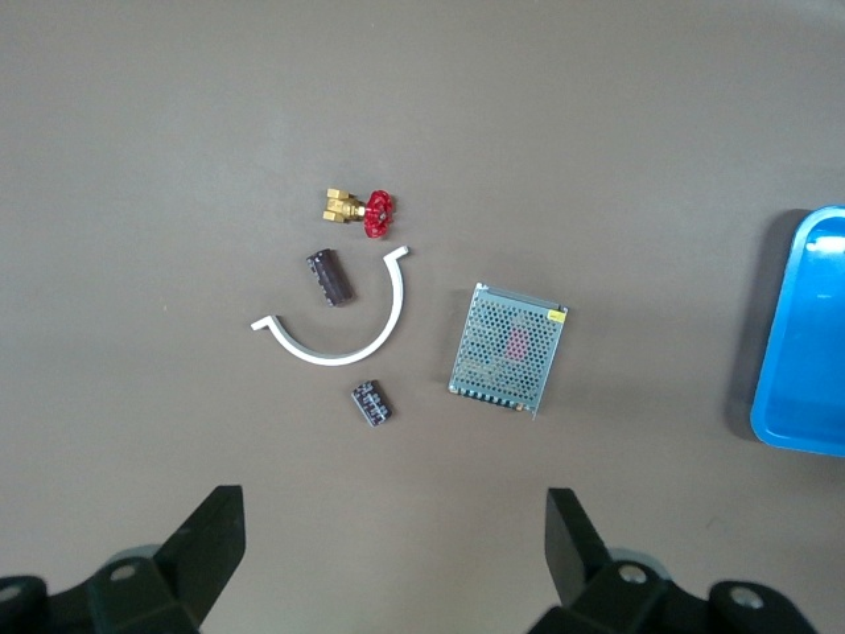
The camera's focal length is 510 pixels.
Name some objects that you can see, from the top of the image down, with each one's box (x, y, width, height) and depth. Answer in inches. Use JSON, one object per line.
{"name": "brass valve", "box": [323, 189, 70, 49], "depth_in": 21.9}
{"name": "blue plastic tray", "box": [751, 206, 94, 251], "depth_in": 22.9}
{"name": "white curved plastic strip", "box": [251, 246, 158, 120], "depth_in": 22.9}
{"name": "black terminal block", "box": [306, 248, 48, 58], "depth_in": 22.3}
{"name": "black terminal block", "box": [351, 380, 41, 47], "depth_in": 23.2}

